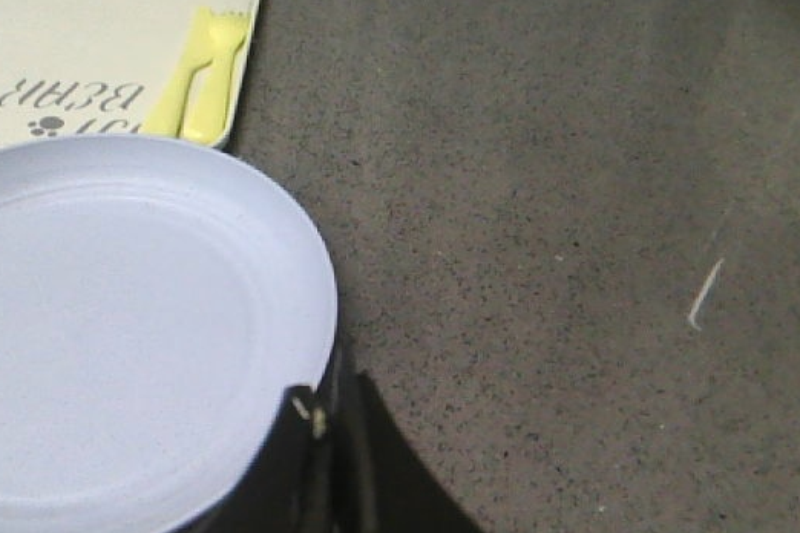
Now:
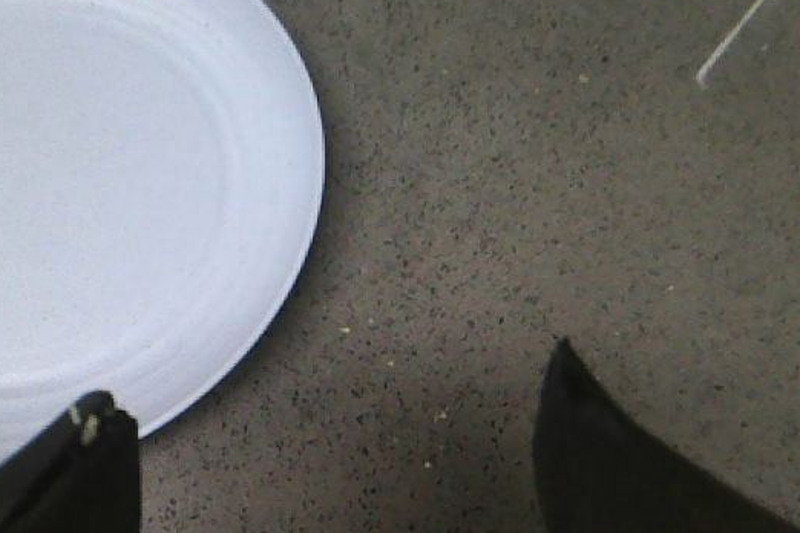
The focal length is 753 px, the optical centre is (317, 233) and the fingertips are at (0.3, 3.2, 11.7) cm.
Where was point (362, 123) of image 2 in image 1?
[370, 291]
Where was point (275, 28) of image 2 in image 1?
[300, 217]
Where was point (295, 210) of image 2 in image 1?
[311, 354]
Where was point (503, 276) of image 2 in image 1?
[504, 415]
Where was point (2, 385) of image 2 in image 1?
[39, 506]
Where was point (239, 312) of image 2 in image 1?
[260, 440]
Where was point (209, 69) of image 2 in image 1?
[241, 249]
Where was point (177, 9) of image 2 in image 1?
[216, 206]
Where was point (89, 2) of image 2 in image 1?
[144, 201]
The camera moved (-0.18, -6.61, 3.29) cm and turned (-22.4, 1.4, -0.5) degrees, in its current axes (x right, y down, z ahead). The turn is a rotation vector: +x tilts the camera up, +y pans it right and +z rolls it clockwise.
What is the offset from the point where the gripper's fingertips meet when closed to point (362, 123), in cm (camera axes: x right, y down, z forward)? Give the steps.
In image 1: (370, 291)
Lens distortion: small
Corrected for the turn = (370, 291) rotated by (22.4, -1.4, 0.5) degrees = (354, -11)
Shift in y = -11 - 123 = -134 px
Pixels from centre = -11 - 233 = -244 px
Depth = (focal length * move down - pixels from centre * move ahead) / shift = (753 * (-6.61) - (-244) * 3.29) / (-134) = (-4977.33 - (-802.76)) / (-134) = -4174.57 / (-134) = 31.2 cm
Right of the camera = (x - centre x) * depth / focal length = (362 - 317) * 31.2 / 753 = 1.9 cm
Down from the camera = (y - centre y) * depth / focal length = (123 - 233) * 31.2 / 753 = -4.6 cm
From the fingertips = (right, down, depth) - fingertips = (1.9, -4.6, 31.2) - (0.3, 3.2, 11.7) = (1.6, -7.8, 19.5) cm
If I closed now, would that point be between the fingertips? no
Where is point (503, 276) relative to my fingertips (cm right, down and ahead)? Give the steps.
In image 1: (504, 415)
Lens distortion: small
Corrected for the turn = (504, 415) rotated by (22.4, -1.4, 0.5) degrees = (481, 118)
Shift in y = 118 - 276 = -158 px
Pixels from centre = 118 - 233 = -115 px
Depth = (focal length * move down - pixels from centre * move ahead) / shift = (753 * (-6.61) - (-115) * 3.29) / (-158) = (-4977.33 - (-378.35)) / (-158) = -4598.98 / (-158) = 29.1 cm
Right of the camera = (x - centre x) * depth / focal length = (503 - 317) * 29.1 / 753 = 7.2 cm
Down from the camera = (y - centre y) * depth / focal length = (276 - 233) * 29.1 / 753 = 1.7 cm
From the fingertips = (right, down, depth) - fingertips = (7.2, 1.7, 29.1) - (0.3, 3.2, 11.7) = (6.9, -1.5, 17.4) cm
If I closed now, would that point be between the fingertips? no
